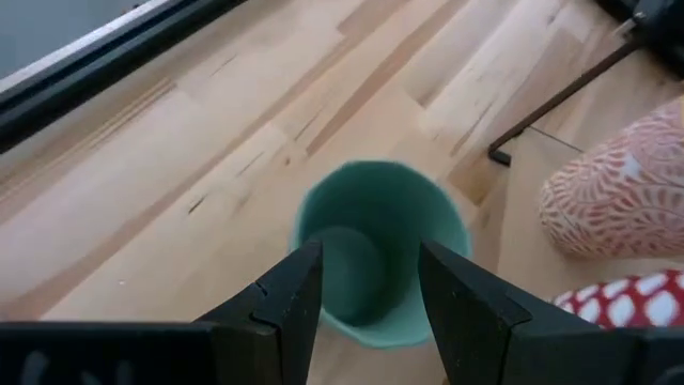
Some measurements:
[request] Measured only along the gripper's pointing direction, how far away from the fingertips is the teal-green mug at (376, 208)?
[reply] 10.2 centimeters
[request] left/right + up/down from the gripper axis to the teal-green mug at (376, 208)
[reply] Right 1.0 centimeters and down 2.5 centimeters
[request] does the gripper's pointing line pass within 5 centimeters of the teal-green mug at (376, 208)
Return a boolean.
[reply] True
